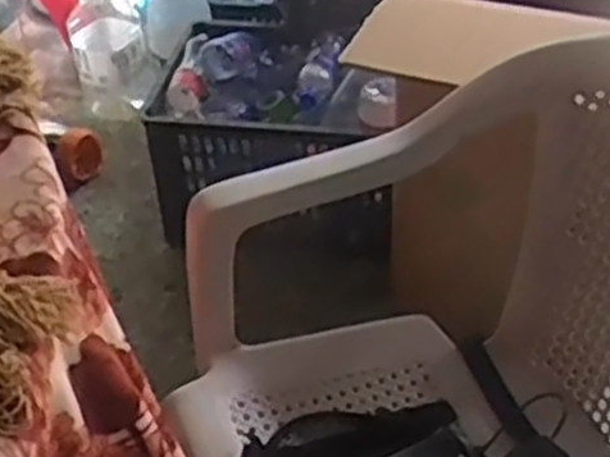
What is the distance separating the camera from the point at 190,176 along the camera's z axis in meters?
1.706

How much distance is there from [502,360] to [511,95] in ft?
1.007

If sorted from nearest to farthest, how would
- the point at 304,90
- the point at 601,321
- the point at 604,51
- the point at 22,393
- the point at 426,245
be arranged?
1. the point at 22,393
2. the point at 604,51
3. the point at 601,321
4. the point at 426,245
5. the point at 304,90

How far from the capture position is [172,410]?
100.8 centimetres

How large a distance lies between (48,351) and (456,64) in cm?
70.2

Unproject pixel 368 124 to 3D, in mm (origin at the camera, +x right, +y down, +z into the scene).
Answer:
(102, -166, 1553)

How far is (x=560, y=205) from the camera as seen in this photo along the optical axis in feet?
3.148

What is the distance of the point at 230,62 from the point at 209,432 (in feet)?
2.968

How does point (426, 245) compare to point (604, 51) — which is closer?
point (604, 51)

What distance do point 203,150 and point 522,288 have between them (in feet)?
2.596

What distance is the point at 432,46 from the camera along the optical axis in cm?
116.5

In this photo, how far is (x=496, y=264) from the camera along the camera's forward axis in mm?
1346

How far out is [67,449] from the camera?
65.8 cm

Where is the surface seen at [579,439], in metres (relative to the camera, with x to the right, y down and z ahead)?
(0.278, 0.214, 0.964)

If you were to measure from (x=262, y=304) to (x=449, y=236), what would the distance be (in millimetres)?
462

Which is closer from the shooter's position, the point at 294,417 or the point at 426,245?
the point at 294,417

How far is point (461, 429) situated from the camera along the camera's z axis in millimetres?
1008

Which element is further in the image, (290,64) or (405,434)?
(290,64)

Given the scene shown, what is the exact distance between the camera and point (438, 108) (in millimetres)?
1011

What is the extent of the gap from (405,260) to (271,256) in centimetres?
28.1

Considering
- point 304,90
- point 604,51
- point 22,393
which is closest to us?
point 22,393

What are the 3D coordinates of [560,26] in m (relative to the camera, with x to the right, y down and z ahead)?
(0.277, -0.219, 1.058)

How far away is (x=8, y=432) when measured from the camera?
55.8cm
